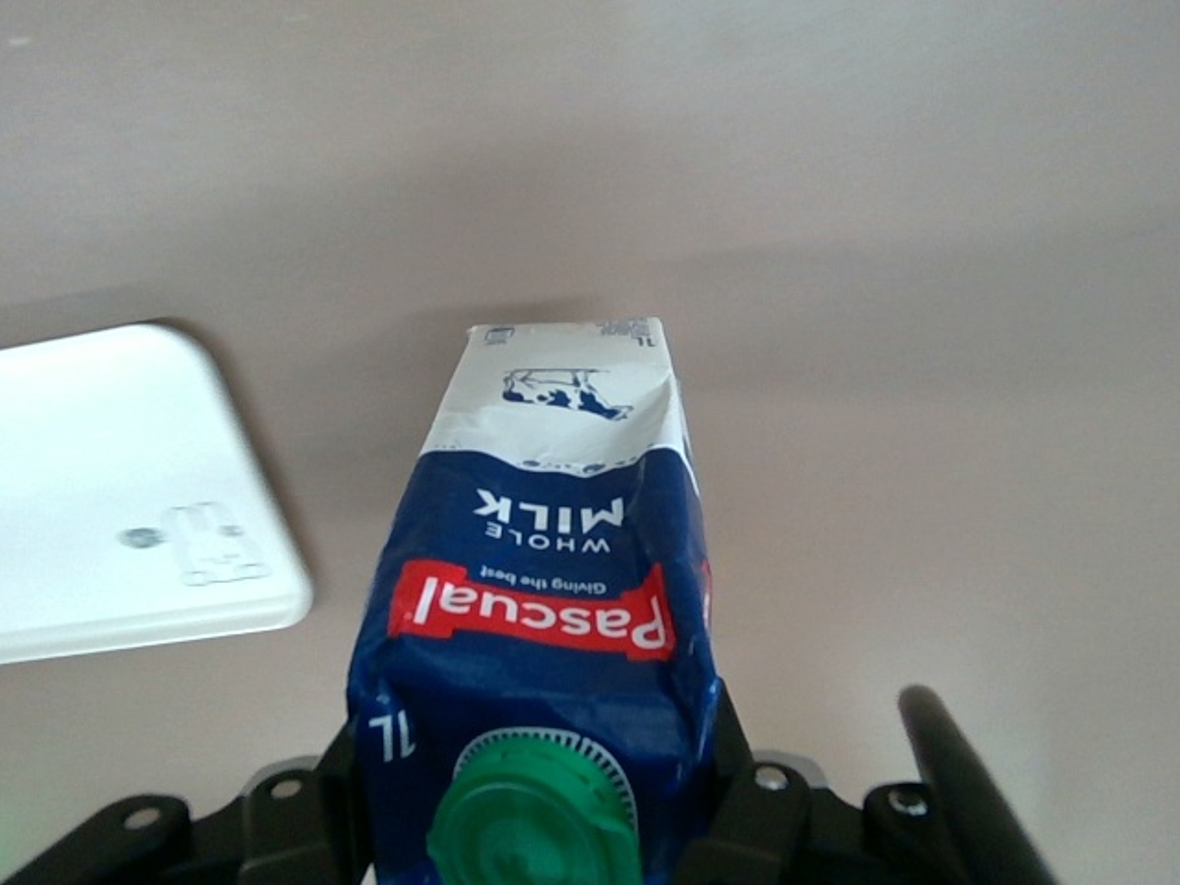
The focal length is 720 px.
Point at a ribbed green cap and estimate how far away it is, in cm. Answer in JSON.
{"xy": [530, 815], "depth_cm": 10.8}
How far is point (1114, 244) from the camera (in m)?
0.36
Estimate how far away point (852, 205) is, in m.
0.36
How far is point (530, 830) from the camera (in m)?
0.11
